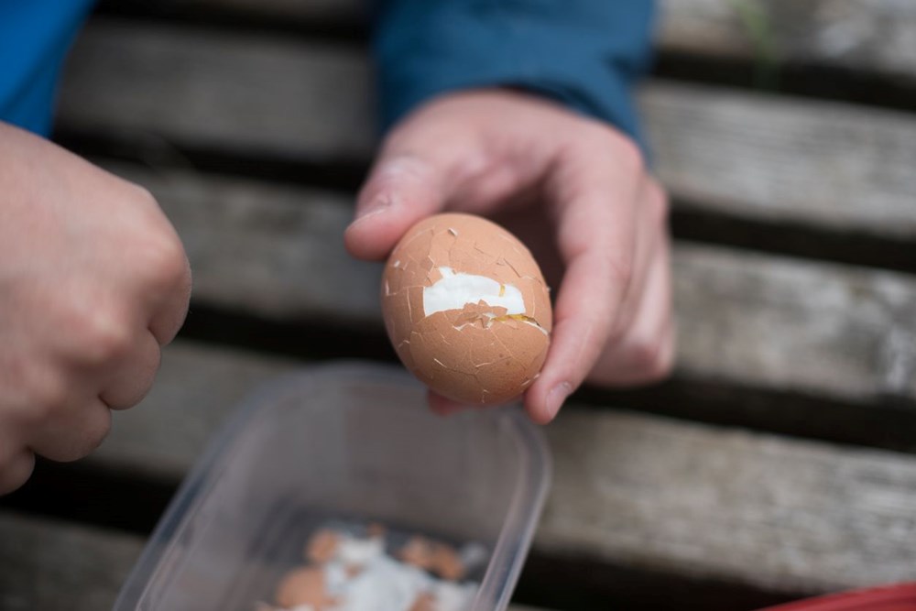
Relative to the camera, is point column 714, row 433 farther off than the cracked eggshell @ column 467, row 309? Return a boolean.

True

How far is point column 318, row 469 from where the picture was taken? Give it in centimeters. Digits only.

41.3

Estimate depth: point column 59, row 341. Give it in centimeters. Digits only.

29.3

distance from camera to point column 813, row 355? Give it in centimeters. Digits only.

40.9

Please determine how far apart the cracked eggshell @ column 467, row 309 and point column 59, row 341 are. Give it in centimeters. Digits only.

9.9

